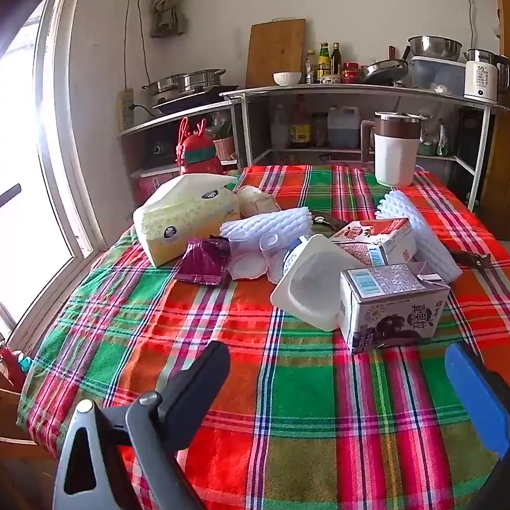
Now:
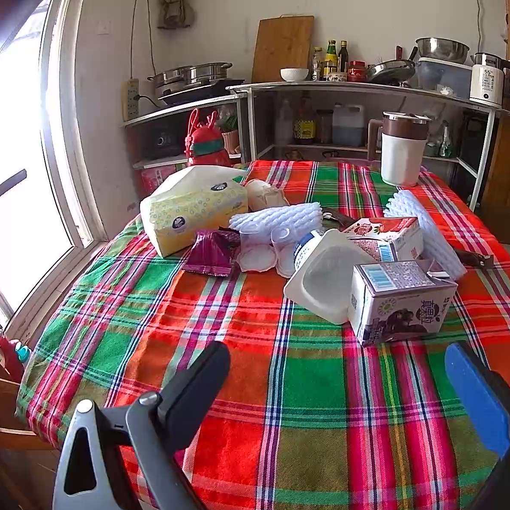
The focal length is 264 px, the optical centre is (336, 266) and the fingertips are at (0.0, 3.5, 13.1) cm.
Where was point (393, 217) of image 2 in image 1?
[384, 219]
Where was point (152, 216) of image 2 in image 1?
[144, 226]
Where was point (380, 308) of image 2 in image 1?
[368, 314]
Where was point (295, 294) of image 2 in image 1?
[282, 302]
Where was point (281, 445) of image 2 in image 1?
[270, 455]
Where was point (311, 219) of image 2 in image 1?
[300, 224]
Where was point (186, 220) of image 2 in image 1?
[177, 229]
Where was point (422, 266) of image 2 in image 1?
[413, 269]
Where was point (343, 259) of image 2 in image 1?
[331, 264]
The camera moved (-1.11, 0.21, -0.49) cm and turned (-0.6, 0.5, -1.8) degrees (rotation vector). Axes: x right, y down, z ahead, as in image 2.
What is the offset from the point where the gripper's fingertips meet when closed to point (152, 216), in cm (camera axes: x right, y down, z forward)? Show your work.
Same point in image 1: (144, 226)
Lens distortion: too large to triangulate
Depth: about 25.0 cm
Right of the camera: about -21.4 cm
Down from the camera: about -5.9 cm
From the fingertips = (right, down, depth) - fingertips = (-21.4, -5.9, 25.0) - (0.0, 3.5, 13.1) = (-21.4, -9.4, 11.9) cm
Between the fingers? no
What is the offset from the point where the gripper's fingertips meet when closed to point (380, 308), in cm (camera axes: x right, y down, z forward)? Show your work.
Same point in image 1: (368, 314)
Lens distortion: small
With the camera's turn undone = (368, 314) rotated by (0.6, -0.5, 1.8) degrees = (364, 312)
Parallax in x = 364 - 380 = -16 px
Pixels from centre = 364 - 336 = 28 px
Depth = (focal length * move right - pixels from centre * move ahead) / parallax = (264 * (-1.11) - 28 * (-0.49)) / (-16) = (-293.04 - (-13.72)) / (-16) = -279.32 / (-16) = 17.5 cm
Right of the camera = (x - centre x) * depth / focal length = (380 - 336) * 17.5 / 264 = 2.9 cm
Down from the camera = (y - centre y) * depth / focal length = (308 - 266) * 17.5 / 264 = 2.8 cm
From the fingertips = (right, down, depth) - fingertips = (2.9, 2.8, 17.5) - (0.0, 3.5, 13.1) = (2.9, -0.7, 4.4) cm
Between the fingers? no
